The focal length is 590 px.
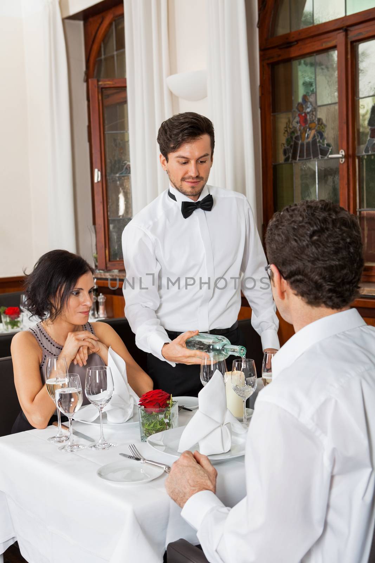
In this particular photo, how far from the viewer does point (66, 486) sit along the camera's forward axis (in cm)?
137

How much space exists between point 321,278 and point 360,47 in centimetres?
287

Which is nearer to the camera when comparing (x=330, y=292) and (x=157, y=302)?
(x=330, y=292)

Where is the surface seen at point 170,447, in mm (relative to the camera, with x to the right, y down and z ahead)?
(-43, 421, 1504)

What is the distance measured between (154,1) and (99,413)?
359 cm

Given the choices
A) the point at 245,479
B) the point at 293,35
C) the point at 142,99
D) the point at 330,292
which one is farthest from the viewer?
the point at 142,99

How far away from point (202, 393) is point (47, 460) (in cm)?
43

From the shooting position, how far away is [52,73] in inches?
211

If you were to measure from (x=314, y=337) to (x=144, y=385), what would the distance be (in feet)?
4.14

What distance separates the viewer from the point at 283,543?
0.96 m

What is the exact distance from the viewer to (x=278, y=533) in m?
0.95

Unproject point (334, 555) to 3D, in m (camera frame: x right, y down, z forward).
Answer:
(0.25, 0.46, 0.99)

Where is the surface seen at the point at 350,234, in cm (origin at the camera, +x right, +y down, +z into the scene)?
(30, -9, 110)

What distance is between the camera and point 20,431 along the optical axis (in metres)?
2.09

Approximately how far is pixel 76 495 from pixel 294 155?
2984 mm

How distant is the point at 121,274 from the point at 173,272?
241cm

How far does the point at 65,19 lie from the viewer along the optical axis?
5449mm

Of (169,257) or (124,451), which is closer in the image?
(124,451)

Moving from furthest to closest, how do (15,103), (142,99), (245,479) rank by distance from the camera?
(15,103), (142,99), (245,479)

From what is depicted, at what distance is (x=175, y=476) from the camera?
125 centimetres

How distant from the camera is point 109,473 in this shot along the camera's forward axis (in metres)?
1.38

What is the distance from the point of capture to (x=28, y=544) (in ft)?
4.98

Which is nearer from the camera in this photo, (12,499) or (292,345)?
(292,345)
